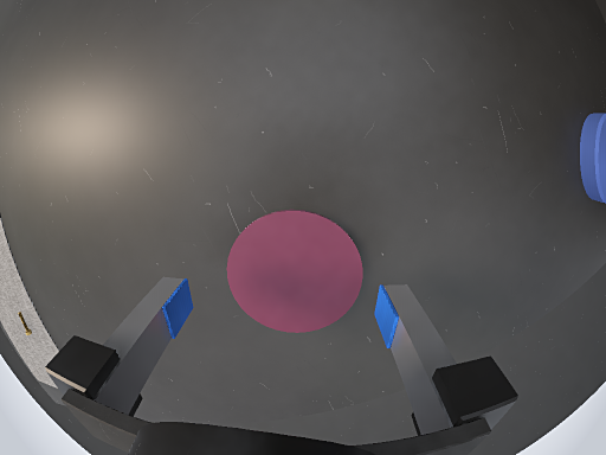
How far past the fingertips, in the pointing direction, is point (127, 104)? 4.5 centimeters
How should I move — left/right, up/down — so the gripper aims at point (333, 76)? right 2.8 centimeters and up 11.6 centimeters
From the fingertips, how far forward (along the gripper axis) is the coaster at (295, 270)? 3.5 centimeters
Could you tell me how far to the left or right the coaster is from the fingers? right 0.6 centimeters
